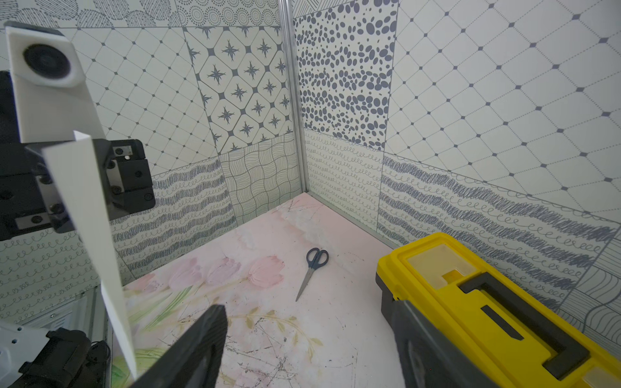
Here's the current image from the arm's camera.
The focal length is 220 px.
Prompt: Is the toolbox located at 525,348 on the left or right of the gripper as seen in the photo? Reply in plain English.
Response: Aligning the TCP with the toolbox located at 525,348 requires a shift to the right.

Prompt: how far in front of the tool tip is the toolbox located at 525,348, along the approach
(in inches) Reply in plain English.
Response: The approach depth from the fingertips to the toolbox located at 525,348 is about 4.0 inches.

